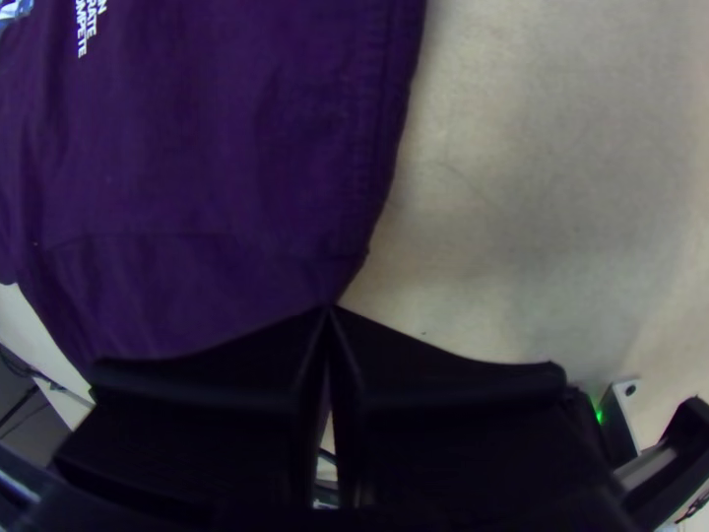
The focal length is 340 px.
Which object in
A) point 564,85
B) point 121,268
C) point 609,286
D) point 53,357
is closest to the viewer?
point 564,85

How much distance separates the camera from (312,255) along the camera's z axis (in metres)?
0.112

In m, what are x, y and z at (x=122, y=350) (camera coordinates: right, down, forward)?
(-0.140, 0.057, 0.168)

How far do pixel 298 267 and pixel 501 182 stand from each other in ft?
0.242

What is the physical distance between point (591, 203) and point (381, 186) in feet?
0.251

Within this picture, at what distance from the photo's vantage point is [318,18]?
0.076 m

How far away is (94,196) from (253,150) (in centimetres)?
8.8

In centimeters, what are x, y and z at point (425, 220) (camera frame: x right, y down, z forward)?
(2.4, -1.5, 11.1)

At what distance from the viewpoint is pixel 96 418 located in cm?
3.4

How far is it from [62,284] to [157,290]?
9.4cm

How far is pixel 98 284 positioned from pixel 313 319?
141 millimetres

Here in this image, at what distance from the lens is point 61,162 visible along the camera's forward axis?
0.373 ft

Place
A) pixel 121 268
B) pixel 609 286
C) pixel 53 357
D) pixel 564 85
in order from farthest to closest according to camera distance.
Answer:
pixel 53 357
pixel 121 268
pixel 609 286
pixel 564 85

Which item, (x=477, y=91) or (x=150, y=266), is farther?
(x=150, y=266)

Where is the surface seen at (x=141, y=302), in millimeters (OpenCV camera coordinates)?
(-104, 21, 143)

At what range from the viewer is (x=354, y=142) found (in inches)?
3.68

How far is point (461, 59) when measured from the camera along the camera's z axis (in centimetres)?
8.4

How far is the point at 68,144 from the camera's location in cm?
10.9

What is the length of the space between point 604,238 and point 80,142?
22.3cm

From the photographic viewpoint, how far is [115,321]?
0.157 meters

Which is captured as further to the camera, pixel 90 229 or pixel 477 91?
pixel 90 229

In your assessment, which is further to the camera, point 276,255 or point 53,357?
point 53,357

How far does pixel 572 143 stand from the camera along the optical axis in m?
0.089
